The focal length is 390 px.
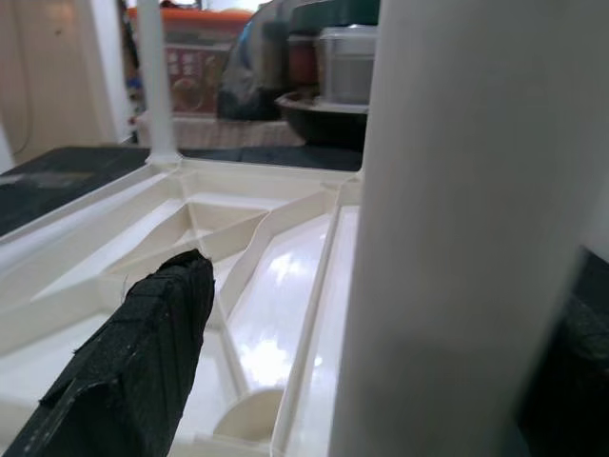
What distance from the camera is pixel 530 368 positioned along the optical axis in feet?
0.227

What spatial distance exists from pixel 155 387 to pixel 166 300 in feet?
0.052

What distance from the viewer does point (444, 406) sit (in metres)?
0.069

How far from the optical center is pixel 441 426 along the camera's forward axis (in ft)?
0.232

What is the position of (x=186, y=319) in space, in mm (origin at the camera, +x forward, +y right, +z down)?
(84, -26, 21)

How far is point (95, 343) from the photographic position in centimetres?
6.5

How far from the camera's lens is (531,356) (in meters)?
0.068

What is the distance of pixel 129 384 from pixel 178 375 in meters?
0.020

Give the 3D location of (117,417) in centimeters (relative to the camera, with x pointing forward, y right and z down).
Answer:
(6.0, -2.9, 3.0)

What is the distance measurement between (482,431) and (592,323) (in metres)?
0.028

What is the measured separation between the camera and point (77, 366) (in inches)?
2.40

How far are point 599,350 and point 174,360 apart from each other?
76mm

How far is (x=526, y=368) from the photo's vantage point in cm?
6.9

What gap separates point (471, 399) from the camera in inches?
2.68

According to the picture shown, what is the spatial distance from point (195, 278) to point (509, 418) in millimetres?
72

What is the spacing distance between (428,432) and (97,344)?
0.062 meters

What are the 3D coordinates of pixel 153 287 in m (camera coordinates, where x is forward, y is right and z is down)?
(0.080, -0.031, 0.013)

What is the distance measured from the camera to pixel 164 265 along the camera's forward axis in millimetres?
92
